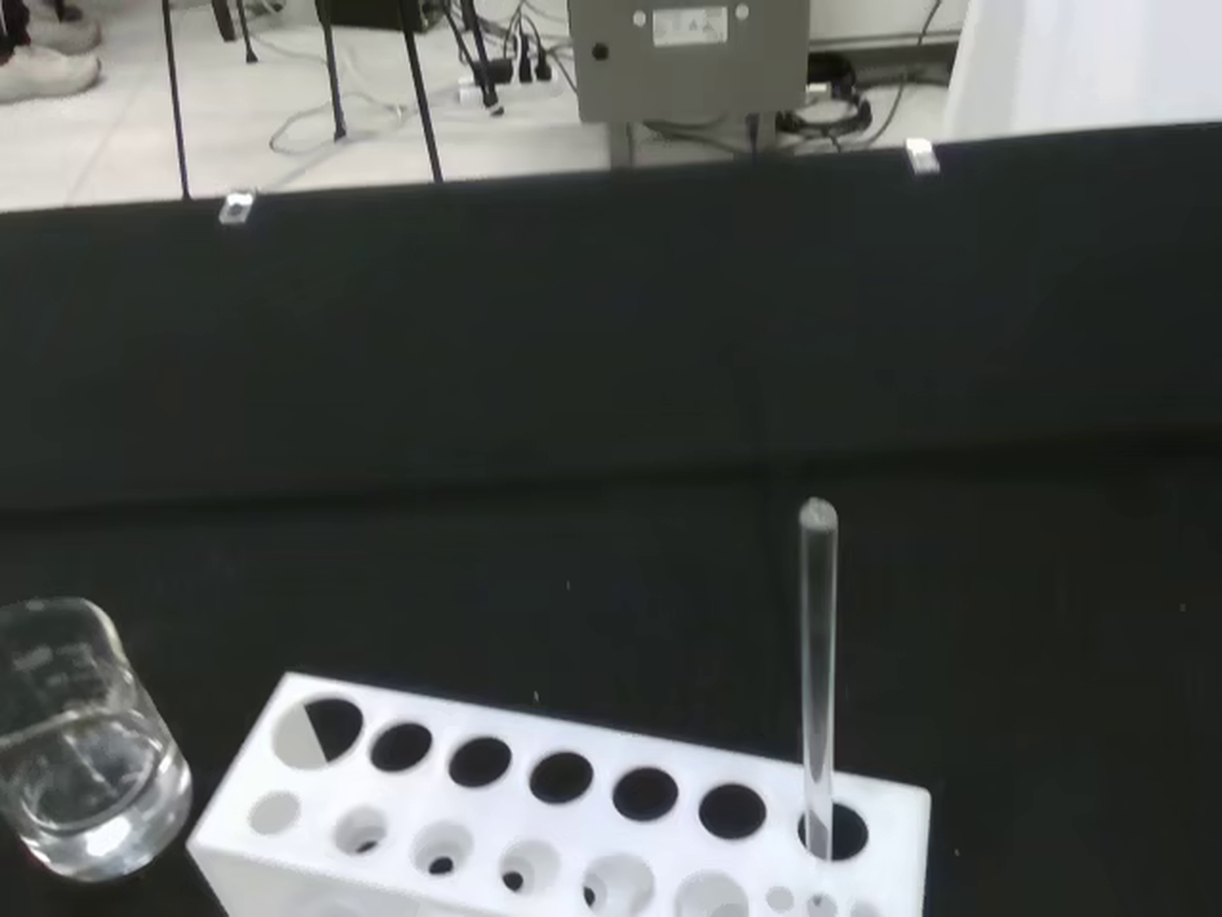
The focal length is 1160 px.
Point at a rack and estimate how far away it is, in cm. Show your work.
Pixel: (573, 810)
Endpoints: (214, 794), (928, 794)
Apparent span = 928 - 214 = 714 px
Real span ~ 23.2 cm
Depth = focal length * real span / apparent span = 1160 * 23.2 / 714 = 37.7 cm
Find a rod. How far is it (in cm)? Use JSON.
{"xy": [818, 669], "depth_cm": 28.1}
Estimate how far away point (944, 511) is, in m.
0.58
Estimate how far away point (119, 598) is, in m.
0.58
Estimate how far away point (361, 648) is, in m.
0.54
